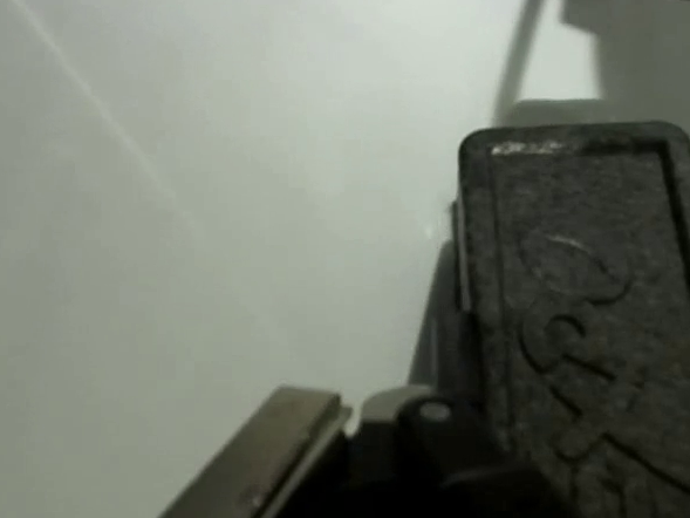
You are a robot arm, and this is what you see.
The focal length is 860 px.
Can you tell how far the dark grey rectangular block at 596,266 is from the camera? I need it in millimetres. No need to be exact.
approx. 158 millimeters
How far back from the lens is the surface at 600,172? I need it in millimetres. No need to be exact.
approx. 171 millimeters
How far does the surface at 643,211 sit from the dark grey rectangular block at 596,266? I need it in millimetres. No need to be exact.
approx. 17 millimeters
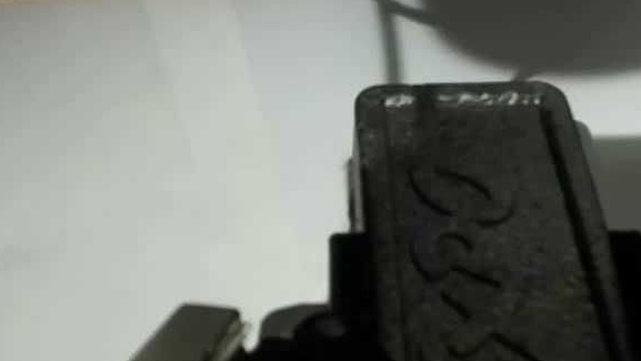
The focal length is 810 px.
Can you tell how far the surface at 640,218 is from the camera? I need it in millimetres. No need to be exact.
approx. 263 millimeters
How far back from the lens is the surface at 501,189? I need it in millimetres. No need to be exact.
approx. 160 millimeters
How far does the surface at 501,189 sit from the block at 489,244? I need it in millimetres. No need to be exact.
approx. 14 millimeters
